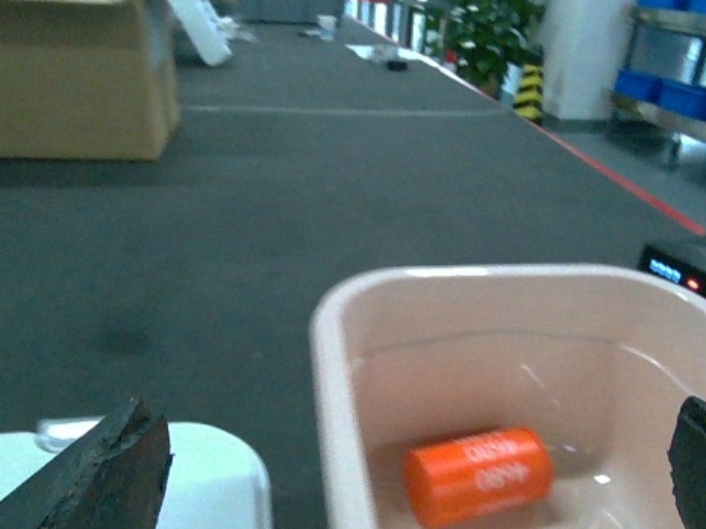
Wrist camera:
<question>How far back from the lens is the surface at <615, 487>? Use m.</question>
<answer>About 0.399 m</answer>
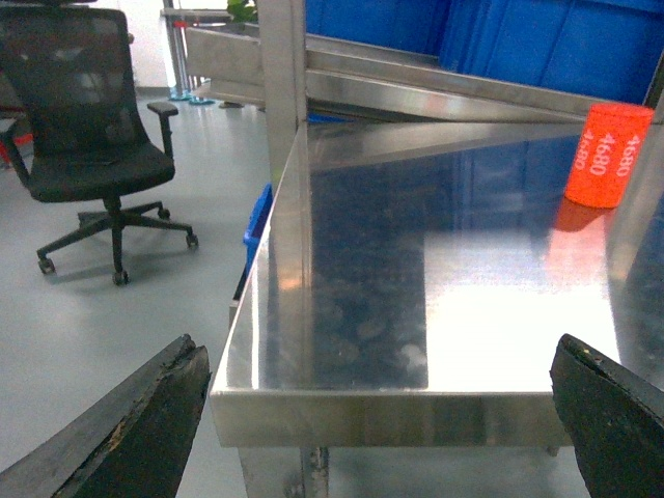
<question>How far back from the lens is the surface at <491, 66>? Use m.</question>
<answer>About 0.732 m</answer>
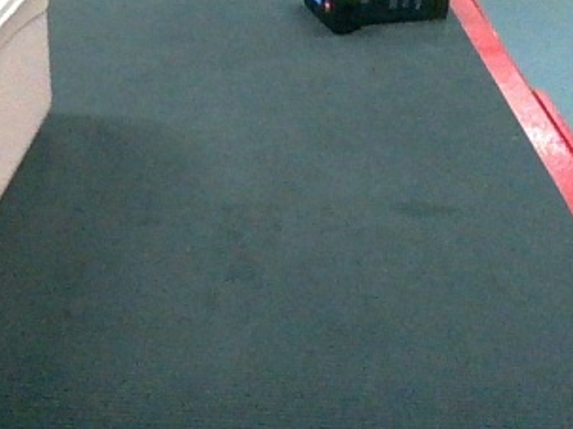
<question>How far back from the lens is the surface at <161, 186>? Use m.</question>
<answer>About 0.517 m</answer>
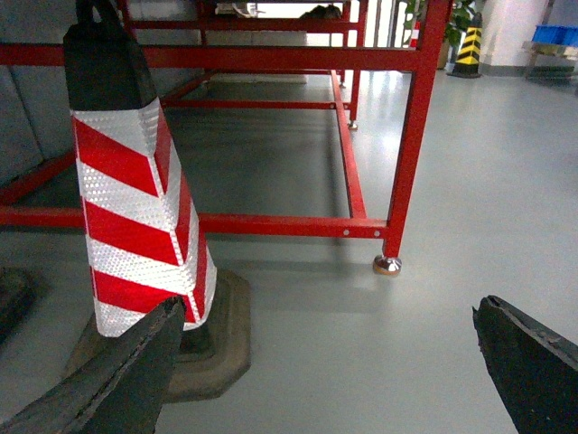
<question>How far back from the lens is the surface at <411, 275>? Use m.</question>
<answer>About 1.009 m</answer>
